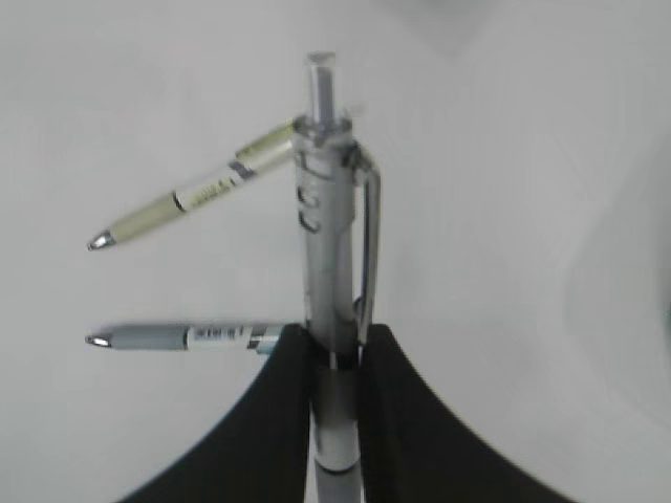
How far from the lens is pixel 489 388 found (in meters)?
0.28

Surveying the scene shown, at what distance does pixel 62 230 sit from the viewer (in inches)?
10.85

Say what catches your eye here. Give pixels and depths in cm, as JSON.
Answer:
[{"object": "silver pen", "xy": [331, 225], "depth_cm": 9.5}]

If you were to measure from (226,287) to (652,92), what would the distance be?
0.761 feet

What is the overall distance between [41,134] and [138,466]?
0.19m

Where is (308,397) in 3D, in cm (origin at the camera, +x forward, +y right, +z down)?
(9.7, -0.5, 3.1)

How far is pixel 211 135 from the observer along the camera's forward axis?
0.859 feet

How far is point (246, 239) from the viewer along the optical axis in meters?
0.27

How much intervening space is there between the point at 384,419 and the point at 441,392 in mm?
211

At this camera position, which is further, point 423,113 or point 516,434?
point 516,434

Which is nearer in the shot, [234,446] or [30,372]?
[234,446]

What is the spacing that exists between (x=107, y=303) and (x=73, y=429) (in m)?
0.08

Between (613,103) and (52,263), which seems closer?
(613,103)

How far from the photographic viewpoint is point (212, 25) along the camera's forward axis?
0.25 metres

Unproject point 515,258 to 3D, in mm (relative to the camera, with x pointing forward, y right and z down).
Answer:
(264, 91, 14)

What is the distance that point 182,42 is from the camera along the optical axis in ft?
0.84

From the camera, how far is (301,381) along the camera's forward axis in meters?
0.09

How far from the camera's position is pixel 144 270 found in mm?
276
